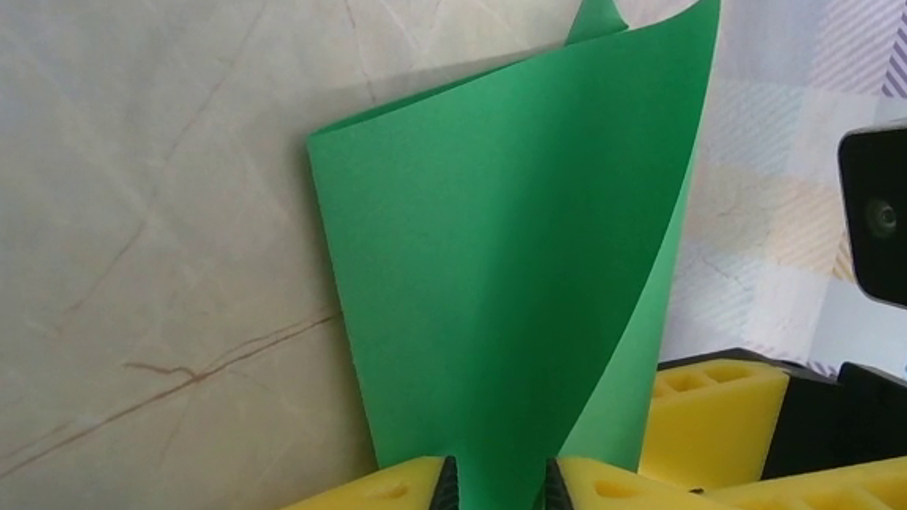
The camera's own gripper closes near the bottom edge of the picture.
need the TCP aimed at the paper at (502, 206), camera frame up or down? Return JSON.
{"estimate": "up"}
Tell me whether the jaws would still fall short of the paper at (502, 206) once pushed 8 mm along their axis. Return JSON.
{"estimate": true}
